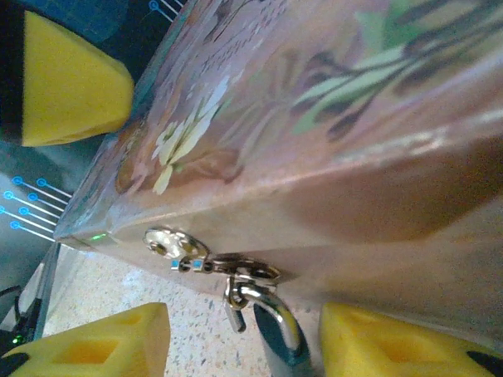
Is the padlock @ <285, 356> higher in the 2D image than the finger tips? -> no
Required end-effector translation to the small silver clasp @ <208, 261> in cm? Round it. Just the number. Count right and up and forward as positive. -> -1, +2, +0
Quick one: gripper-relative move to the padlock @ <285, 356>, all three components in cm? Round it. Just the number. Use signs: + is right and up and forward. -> +1, -1, -1
